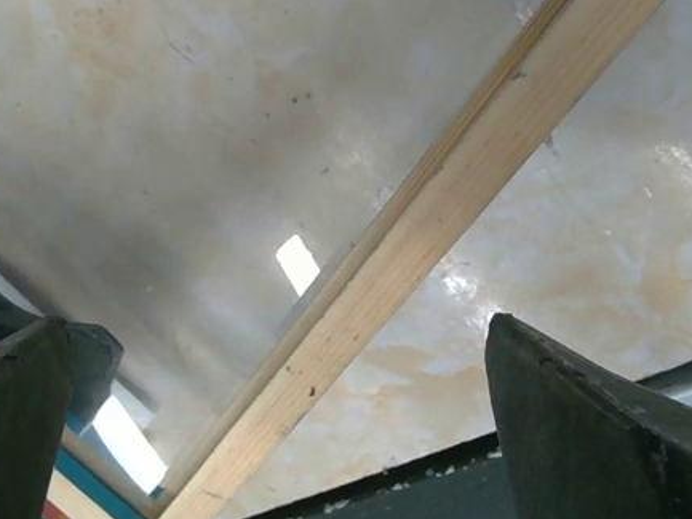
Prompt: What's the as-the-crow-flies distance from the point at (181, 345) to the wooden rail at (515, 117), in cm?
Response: 21 cm

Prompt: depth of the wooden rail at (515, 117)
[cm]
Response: 15 cm

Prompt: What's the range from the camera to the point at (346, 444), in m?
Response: 0.31 m

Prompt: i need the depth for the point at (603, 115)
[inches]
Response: 8 in

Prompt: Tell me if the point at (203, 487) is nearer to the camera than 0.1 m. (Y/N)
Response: N

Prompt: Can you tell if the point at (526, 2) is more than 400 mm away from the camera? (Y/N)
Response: N

